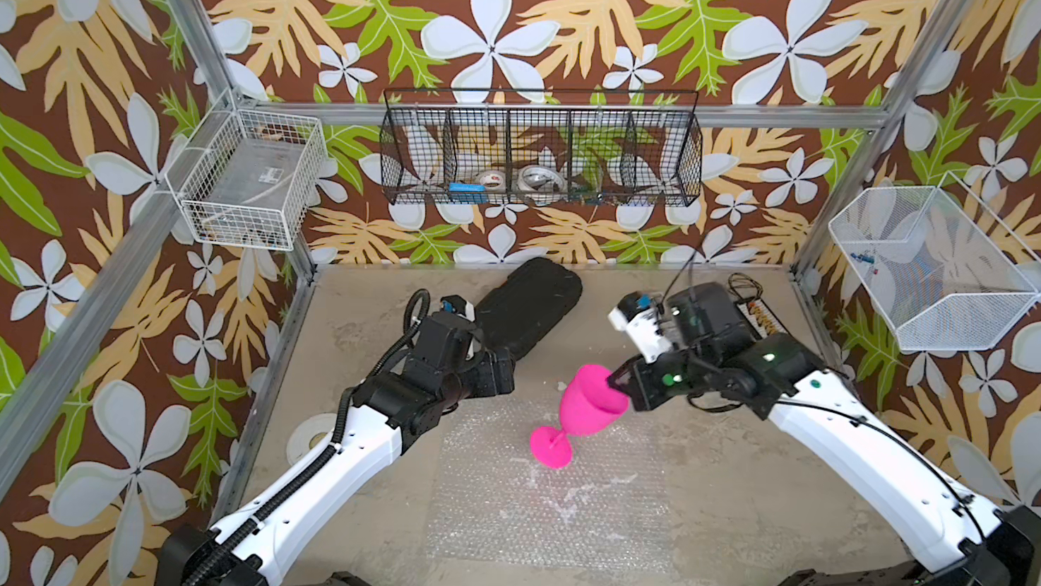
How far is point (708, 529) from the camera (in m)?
0.861
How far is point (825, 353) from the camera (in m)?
1.113
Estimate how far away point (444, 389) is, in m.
0.632
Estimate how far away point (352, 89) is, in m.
0.932
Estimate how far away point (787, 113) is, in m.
0.962
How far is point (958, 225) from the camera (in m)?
0.800
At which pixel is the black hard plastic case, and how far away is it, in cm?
(536, 292), 110.3 cm
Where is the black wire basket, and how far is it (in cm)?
(546, 148), 101.4 cm
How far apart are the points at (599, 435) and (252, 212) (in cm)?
68.3
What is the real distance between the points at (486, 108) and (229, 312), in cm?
60.6
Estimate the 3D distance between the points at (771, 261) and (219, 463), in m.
1.270
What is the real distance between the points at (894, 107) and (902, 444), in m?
0.756
